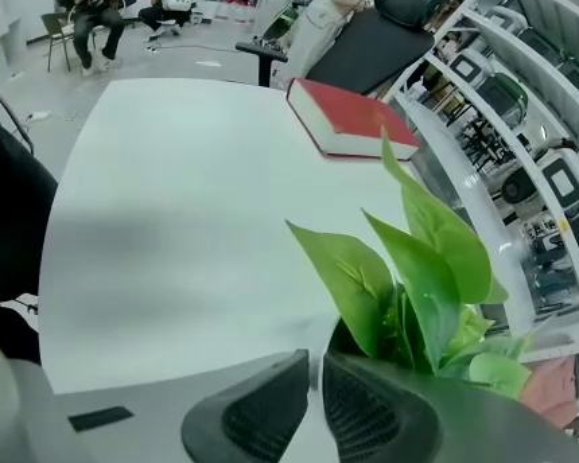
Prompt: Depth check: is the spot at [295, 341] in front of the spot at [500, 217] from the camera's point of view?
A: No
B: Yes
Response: B

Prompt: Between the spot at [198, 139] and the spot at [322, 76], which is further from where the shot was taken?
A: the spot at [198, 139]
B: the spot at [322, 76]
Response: B

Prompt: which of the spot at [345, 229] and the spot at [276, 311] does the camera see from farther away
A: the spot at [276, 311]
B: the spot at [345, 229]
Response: B

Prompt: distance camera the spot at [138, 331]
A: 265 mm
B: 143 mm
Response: B

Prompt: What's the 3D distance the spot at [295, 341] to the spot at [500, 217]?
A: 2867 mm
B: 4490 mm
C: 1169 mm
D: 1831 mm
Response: D

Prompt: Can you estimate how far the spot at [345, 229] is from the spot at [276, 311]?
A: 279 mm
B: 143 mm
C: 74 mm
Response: B

